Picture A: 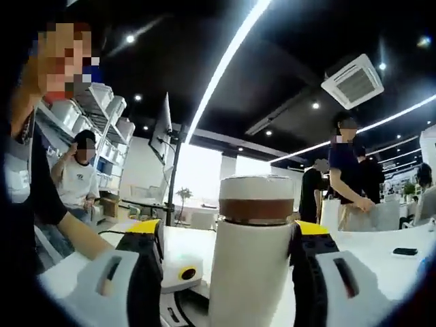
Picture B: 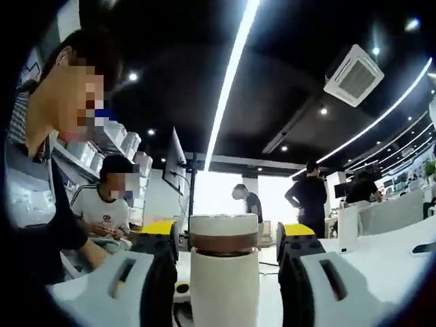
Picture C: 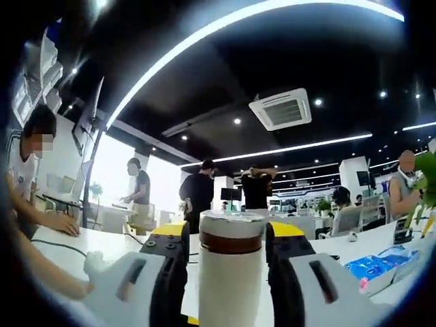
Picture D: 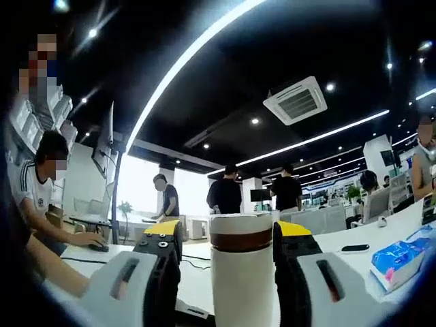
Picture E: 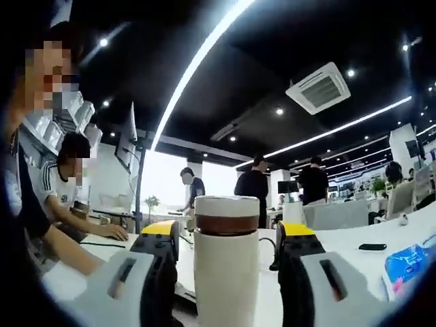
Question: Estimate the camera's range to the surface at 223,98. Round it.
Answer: Looks like 2.6 m.

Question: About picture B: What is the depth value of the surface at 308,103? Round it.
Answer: That's 2.3 m.

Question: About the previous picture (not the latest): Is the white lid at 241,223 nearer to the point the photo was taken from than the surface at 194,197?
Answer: yes

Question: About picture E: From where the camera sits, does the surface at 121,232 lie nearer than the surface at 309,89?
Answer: yes

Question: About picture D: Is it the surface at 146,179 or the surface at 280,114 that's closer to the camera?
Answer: That's the surface at 280,114.

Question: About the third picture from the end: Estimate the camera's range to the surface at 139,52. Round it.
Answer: The camera is 1.5 m from the surface at 139,52.

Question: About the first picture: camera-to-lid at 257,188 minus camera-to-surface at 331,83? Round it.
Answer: About -1.4 m.

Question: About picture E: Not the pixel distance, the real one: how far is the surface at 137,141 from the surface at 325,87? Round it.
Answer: Best guess: 2.6 m.

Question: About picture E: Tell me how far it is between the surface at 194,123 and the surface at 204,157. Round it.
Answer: Around 2.0 m.

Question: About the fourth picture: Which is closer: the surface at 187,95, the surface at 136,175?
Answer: Pretty sure it's the surface at 187,95.

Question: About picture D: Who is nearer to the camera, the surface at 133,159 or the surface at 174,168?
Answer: The surface at 133,159 is the nearer one.

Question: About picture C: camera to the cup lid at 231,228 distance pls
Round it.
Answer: 0.1 m, roughly.

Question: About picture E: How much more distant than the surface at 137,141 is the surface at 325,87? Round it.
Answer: About 0.7 m further away.

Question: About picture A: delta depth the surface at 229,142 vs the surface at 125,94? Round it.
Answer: Looks like 2.1 m.

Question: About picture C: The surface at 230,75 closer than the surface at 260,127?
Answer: yes

